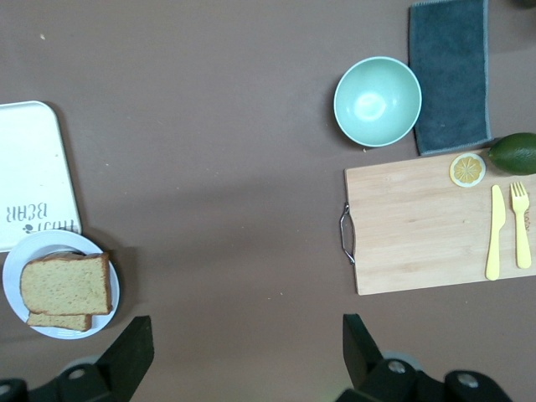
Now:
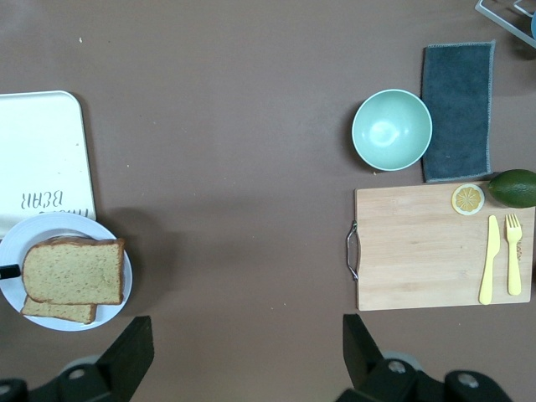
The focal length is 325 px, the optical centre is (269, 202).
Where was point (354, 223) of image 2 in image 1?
[346, 204]
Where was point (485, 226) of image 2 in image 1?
[488, 197]
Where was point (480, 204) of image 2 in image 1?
[481, 174]
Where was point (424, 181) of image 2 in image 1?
[418, 154]
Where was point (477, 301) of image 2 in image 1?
[484, 277]
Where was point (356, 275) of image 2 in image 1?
[352, 259]
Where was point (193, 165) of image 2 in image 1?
[173, 158]
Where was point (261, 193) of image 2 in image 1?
[246, 181]
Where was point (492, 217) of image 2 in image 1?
[496, 187]
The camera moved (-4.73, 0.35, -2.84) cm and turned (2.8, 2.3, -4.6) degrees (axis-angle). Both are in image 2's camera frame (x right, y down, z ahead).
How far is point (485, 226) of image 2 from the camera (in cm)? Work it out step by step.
In image 1: (488, 197)
Lens distortion: small
Without the rotation = (488, 197) rotated by (-2.8, -2.3, 4.6) degrees = (469, 229)
Disparity in x = 469 - 485 = -16 px
Pixels from centre = 469 - 269 = 200 px
Depth = (focal length * move right - pixels from centre * move ahead) / disparity = (325 * (-4.73) - 200 * (-2.84)) / (-16) = (-1537.25 - (-568)) / (-16) = -969.25 / (-16) = 60.6 cm
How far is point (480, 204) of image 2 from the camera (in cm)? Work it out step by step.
In image 1: (481, 174)
Lens distortion: small
Without the rotation = (481, 174) rotated by (-2.8, -2.3, 4.6) degrees = (463, 207)
Disparity in x = 463 - 480 = -17 px
Pixels from centre = 463 - 269 = 194 px
Depth = (focal length * move right - pixels from centre * move ahead) / disparity = (325 * (-4.73) - 194 * (-2.84)) / (-17) = (-1537.25 - (-550.96)) / (-17) = -986.29 / (-17) = 58.0 cm
